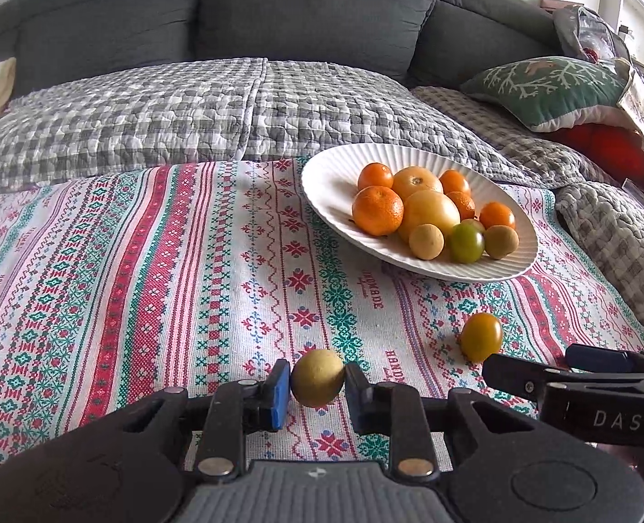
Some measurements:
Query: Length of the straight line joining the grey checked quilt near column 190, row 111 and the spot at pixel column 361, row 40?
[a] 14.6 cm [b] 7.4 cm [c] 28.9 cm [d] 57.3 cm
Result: [d]
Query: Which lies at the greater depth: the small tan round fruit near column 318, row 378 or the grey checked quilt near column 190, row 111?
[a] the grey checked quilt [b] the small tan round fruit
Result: [a]
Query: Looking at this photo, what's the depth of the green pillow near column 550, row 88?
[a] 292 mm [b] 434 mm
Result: [b]
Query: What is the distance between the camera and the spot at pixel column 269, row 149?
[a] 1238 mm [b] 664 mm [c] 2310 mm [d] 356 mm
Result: [d]
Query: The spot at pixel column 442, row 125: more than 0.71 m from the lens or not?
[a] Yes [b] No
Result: [b]
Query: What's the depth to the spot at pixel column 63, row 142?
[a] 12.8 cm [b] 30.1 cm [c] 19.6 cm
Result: [b]
